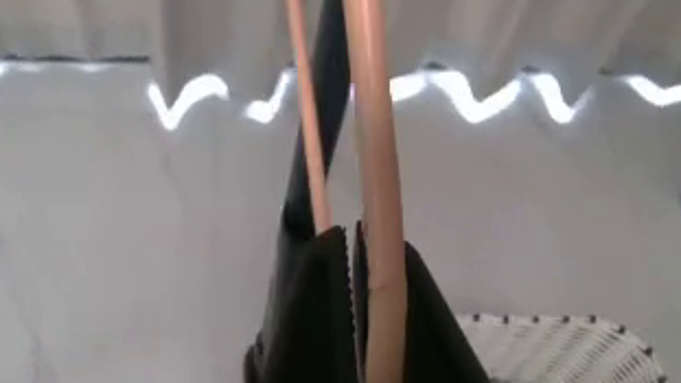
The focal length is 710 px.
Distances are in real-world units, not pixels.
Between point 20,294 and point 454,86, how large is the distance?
872 millimetres

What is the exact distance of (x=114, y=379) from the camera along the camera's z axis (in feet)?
3.48

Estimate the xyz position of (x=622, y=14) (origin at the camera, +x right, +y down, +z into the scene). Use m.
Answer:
(0.459, -0.286, 1.219)

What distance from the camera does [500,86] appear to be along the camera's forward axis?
4.551 feet

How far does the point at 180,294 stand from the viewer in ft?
3.78

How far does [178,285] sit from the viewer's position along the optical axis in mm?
1160

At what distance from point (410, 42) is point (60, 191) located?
2.191ft

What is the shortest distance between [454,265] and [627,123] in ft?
1.61

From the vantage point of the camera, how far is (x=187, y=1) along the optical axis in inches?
44.65

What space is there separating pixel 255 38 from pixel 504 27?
416 millimetres

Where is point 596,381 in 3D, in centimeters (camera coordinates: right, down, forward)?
(28.6, 21.4, 79.2)

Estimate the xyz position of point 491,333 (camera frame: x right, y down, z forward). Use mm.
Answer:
(157, 150, 743)

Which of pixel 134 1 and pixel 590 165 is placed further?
pixel 590 165

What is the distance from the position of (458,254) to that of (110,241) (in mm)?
602

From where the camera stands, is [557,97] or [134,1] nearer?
[134,1]

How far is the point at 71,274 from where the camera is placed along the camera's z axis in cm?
113.8

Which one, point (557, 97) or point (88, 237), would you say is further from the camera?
point (557, 97)

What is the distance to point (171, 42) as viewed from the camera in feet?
3.91

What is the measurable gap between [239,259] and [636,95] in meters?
0.86

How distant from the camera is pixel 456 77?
4.587ft

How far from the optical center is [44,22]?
1158mm
